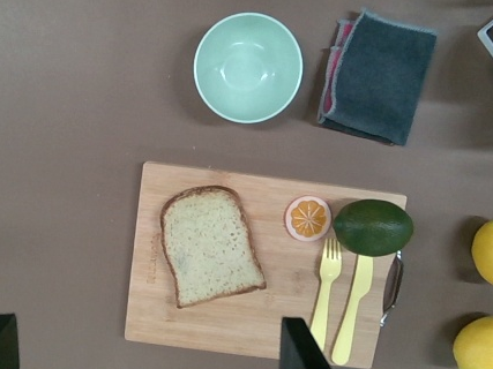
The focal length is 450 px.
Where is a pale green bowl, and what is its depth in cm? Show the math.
Location: (247, 68)
Edges: (194, 68), (303, 68)
Apparent size = 303 - 194 = 109 px
Actual size ≈ 12.3 cm
Depth = focal length · actual size / apparent size = 450 · 12.3 / 109 = 50.8 cm
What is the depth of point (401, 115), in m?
0.54
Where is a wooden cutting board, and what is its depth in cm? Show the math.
Location: (240, 324)
Edges: (252, 355), (275, 179)
Apparent size = √((275 - 252)² + (355 - 179)²) = 177 px
Actual size ≈ 23.9 cm
Depth = focal length · actual size / apparent size = 450 · 23.9 / 177 = 60.8 cm
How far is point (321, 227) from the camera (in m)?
0.56
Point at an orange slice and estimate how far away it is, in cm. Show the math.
Location: (307, 215)
Edges: (285, 218), (330, 218)
Apparent size = 330 - 285 = 45 px
Actual size ≈ 5.6 cm
Depth = focal length · actual size / apparent size = 450 · 5.6 / 45 = 56.0 cm
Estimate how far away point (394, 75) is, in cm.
52.9
